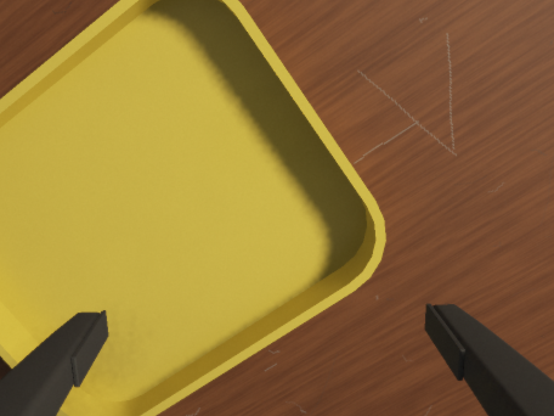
> Can you measure the tray at (x=146, y=203) to the spot at (x=154, y=354)?
Somewhere around 95 millimeters.
> How far is the spot at (x=338, y=291) from where the picture was taken?
279 millimeters.
> depth from camera for the tray at (x=146, y=203)
Roughly 291 millimeters.
